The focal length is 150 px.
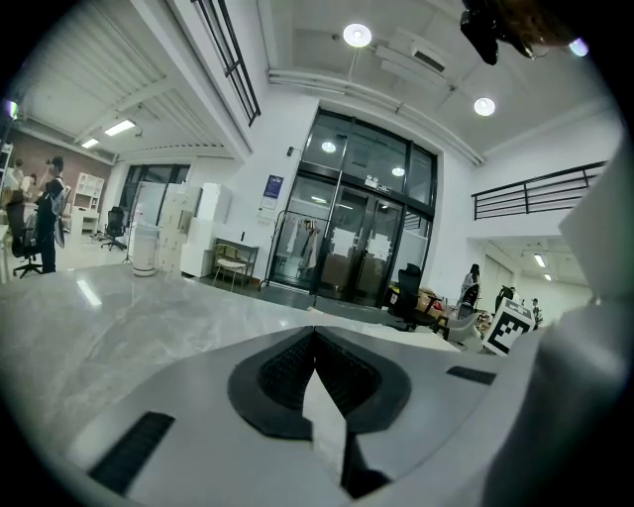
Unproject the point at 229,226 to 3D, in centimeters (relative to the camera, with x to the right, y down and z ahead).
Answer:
(-159.8, -55.4, 258.7)

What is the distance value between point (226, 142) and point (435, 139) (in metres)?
4.838

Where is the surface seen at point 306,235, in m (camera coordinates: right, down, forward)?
(-0.140, -0.386, 2.812)

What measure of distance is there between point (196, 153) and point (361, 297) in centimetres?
482.5

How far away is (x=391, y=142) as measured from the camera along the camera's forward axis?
3.016 metres

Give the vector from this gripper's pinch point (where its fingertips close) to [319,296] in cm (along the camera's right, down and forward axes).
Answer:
(10.4, 79.2, 289.4)

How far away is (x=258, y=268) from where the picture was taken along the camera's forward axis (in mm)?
2678

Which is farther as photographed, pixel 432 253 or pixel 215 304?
pixel 432 253

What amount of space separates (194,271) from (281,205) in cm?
192.9

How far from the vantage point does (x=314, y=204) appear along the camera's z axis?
9.738 feet

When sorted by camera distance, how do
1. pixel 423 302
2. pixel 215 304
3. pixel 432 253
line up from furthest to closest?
1. pixel 432 253
2. pixel 423 302
3. pixel 215 304

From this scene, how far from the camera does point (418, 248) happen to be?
3.171 m

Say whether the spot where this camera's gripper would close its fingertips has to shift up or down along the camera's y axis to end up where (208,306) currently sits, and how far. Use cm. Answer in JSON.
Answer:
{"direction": "down", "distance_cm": 10.6}

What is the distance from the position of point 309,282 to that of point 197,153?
3755 millimetres

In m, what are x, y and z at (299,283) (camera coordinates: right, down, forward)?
(-0.296, 0.584, 3.048)

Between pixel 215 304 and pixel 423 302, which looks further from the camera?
pixel 423 302

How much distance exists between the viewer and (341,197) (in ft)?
9.733

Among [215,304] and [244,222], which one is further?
[244,222]

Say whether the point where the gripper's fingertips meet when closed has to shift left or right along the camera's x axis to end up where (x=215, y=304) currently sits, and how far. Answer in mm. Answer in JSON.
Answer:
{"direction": "left", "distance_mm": 330}

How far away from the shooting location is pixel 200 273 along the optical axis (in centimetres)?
215.1

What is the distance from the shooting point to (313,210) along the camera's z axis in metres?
2.973

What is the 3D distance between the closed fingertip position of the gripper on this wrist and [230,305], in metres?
0.467

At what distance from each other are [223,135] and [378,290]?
407.5 centimetres

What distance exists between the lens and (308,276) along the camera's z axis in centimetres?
304.9

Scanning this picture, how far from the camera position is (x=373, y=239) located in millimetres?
3065

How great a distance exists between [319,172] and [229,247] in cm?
224.7

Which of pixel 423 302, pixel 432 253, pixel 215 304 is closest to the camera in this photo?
pixel 215 304
